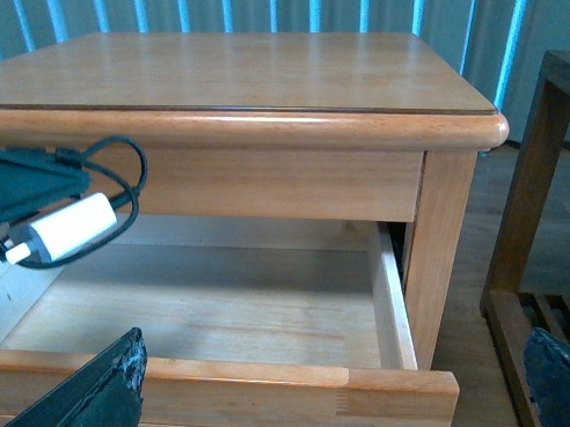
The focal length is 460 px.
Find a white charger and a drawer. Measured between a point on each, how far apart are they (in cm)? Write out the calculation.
White charger: at (52, 236), depth ≈ 20.9 cm
Drawer: at (286, 392), depth ≈ 24.1 cm
Offset across the image ≈ 13.4 cm
Depth offset = 24.1 - 20.9 = 3.2 cm
Distance = sqrt(offset across the image^2 + depth offset^2) = sqrt(13.4^2 + 3.2^2) = 13.8 cm
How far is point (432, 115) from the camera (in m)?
0.320
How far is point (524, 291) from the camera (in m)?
0.839
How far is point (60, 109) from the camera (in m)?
0.338
